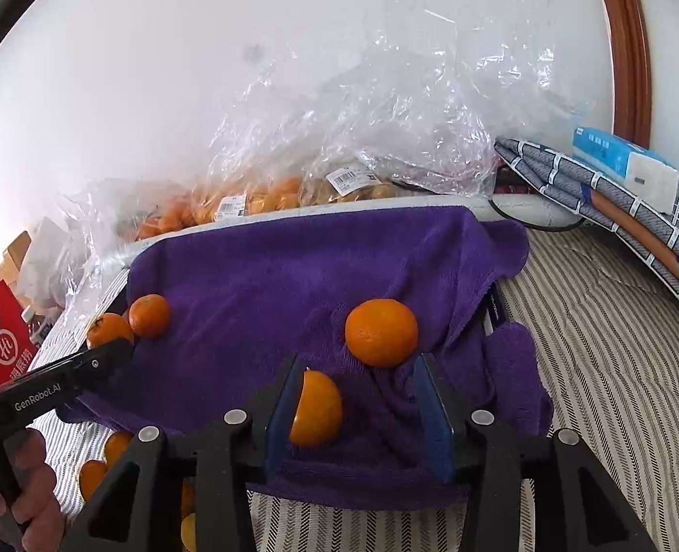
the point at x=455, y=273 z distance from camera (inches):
7.8
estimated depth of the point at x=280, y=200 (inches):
13.3
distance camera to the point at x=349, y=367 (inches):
6.4
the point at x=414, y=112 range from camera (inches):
11.1
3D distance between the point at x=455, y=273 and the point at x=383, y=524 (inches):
6.4
